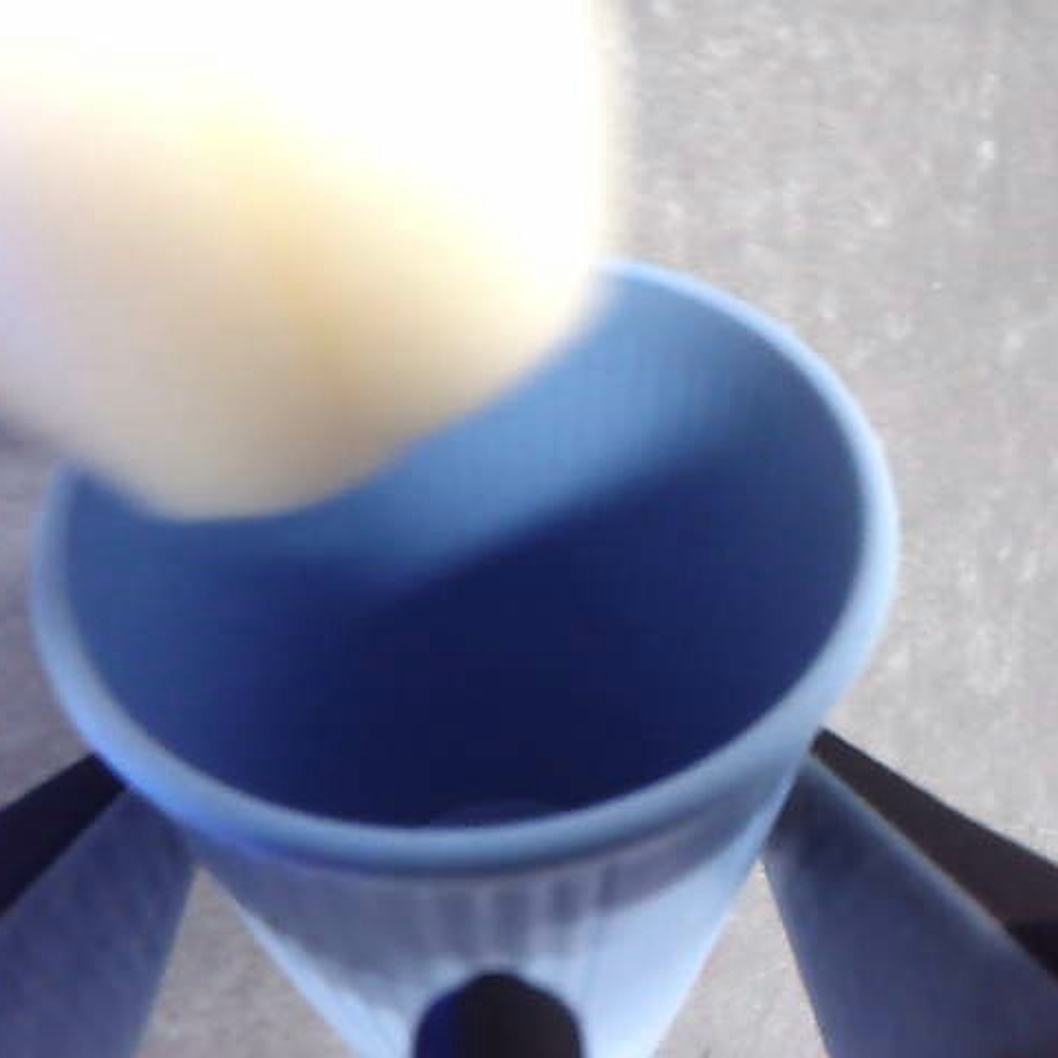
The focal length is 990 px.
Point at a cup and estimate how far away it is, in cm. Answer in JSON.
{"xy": [477, 715], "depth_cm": 16.1}
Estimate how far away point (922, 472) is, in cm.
33.1
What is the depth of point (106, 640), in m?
0.087
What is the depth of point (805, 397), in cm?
9.5
